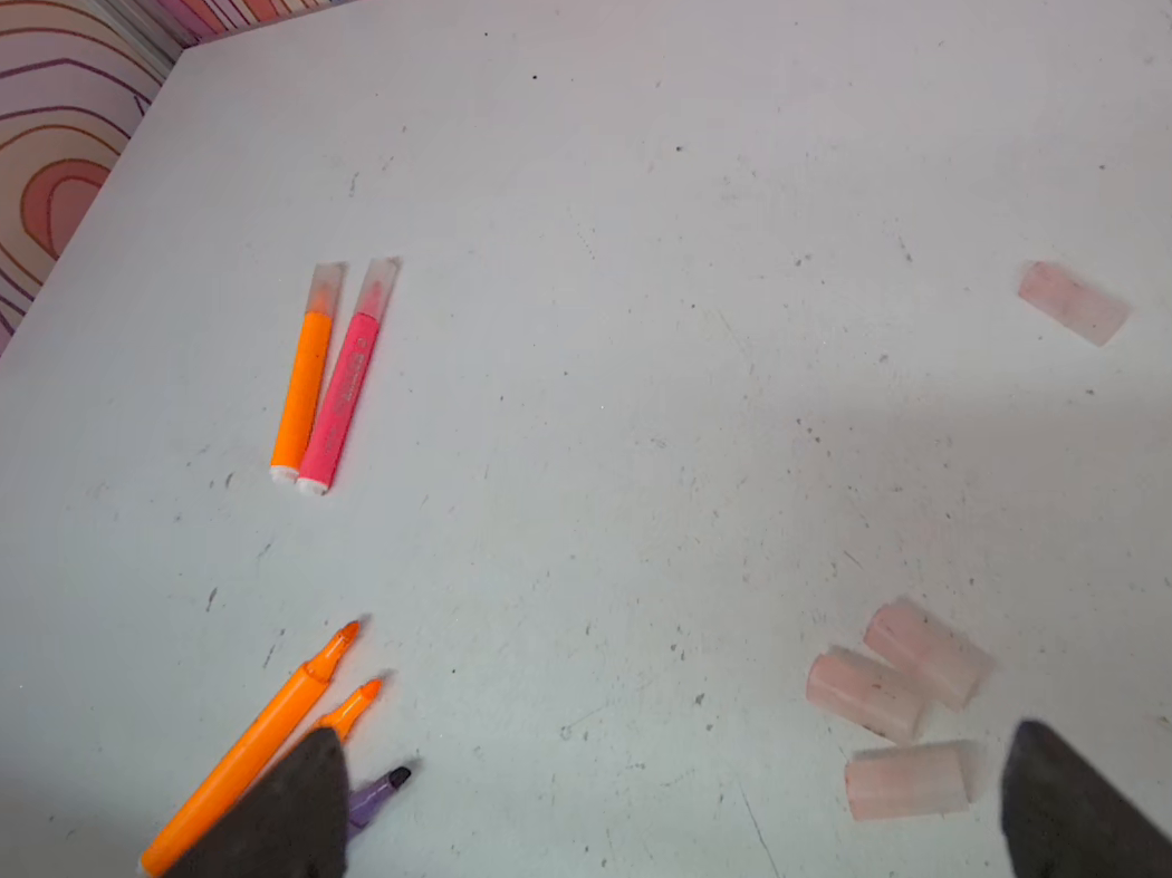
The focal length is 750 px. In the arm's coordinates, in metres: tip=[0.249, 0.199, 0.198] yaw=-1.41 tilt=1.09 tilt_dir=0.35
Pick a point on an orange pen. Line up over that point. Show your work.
Orange pen: pixel (308, 686)
Where the gripper would land: (870, 838)
Error right in the image ≈ -0.236 m
Error up in the image ≈ 0.054 m
Image right, in the arm's axes = (cos(yaw), sin(yaw)) = (cos(-1.41), sin(-1.41)) = (0.160, -0.987)
Image up, in the arm's axes = (-sin(yaw), cos(yaw)) = (0.987, 0.160)
Move = error right × image right + error up × image up = -0.236 × (0.160, -0.987) + 0.054 × (0.987, 0.160) = (0.016, 0.242) m
Target = tip + move = (0.249, 0.199) + (0.016, 0.242) = (0.265, 0.441) m
Length of the move = √(0.016² + 0.242²) = 0.243 m
Lined up before moving (within 0.02 m)? 0.243 ≥ 0.02, so no
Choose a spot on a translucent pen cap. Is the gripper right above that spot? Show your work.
Translucent pen cap: pixel (375, 291)
Where the gripper would land: (870, 838)
Error right in the image ≈ -0.262 m
Error up in the image ≈ 0.266 m
Image right, in the arm's axes = (cos(yaw), sin(yaw)) = (cos(-1.41), sin(-1.41)) = (0.160, -0.987)
Image up, in the arm's axes = (-sin(yaw), cos(yaw)) = (0.987, 0.160)
Move = error right × image right + error up × image up = -0.262 × (0.160, -0.987) + 0.266 × (0.987, 0.160) = (0.221, 0.301) m
Target = tip + move = (0.249, 0.199) + (0.221, 0.301) = (0.470, 0.500) m
Length of the move = √(0.221² + 0.301²) = 0.373 m
Lined up (within 0.02 m)? 0.373 ≥ 0.02, so no
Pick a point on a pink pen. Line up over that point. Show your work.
Pink pen: pixel (330, 426)
Where the gripper would land: (870, 838)
Error right in the image ≈ -0.264 m
Error up in the image ≈ 0.179 m
Image right, in the arm's axes = (cos(yaw), sin(yaw)) = (cos(-1.41), sin(-1.41)) = (0.160, -0.987)
Image up, in the arm's axes = (-sin(yaw), cos(yaw)) = (0.987, 0.160)
Move = error right × image right + error up × image up = -0.264 × (0.160, -0.987) + 0.179 × (0.987, 0.160) = (0.134, 0.289) m
Target = tip + move = (0.249, 0.199) + (0.134, 0.289) = (0.383, 0.488) m
Length of the move = √(0.134² + 0.289²) = 0.319 m
Lined up before moving (within 0.02 m)? 0.319 ≥ 0.02, so no
